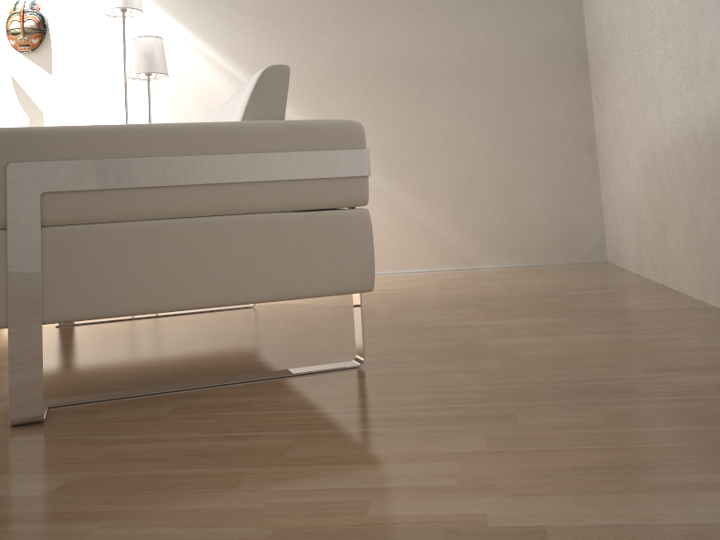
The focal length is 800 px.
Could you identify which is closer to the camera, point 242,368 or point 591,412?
point 591,412

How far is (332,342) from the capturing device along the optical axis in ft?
7.68

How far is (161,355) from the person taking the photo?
2.32 metres

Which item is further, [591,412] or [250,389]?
[250,389]

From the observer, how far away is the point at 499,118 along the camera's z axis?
435 centimetres

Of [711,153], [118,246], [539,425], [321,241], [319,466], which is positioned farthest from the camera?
[711,153]

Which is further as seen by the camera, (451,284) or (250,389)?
(451,284)

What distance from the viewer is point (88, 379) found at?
6.68 feet

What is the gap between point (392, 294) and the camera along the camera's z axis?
11.4 feet

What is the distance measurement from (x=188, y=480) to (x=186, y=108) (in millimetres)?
3641

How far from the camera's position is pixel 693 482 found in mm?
1082

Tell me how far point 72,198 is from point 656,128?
7.25ft

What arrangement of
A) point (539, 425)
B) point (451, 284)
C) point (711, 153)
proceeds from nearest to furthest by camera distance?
1. point (539, 425)
2. point (711, 153)
3. point (451, 284)

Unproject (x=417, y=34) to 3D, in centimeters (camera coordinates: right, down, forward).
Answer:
(33, -132, 437)

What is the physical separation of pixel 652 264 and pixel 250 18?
2.61 meters

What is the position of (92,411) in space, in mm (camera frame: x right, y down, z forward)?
(-537, 278, 1699)

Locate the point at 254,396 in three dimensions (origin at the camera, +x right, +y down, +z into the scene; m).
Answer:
(-0.22, 0.25, 1.74)

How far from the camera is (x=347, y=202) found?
1792 mm

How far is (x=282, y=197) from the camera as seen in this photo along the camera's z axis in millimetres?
1744

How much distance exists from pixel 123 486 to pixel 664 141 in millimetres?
2327

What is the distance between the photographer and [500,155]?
172 inches

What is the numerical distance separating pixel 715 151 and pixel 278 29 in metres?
2.83

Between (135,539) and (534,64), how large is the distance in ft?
12.4
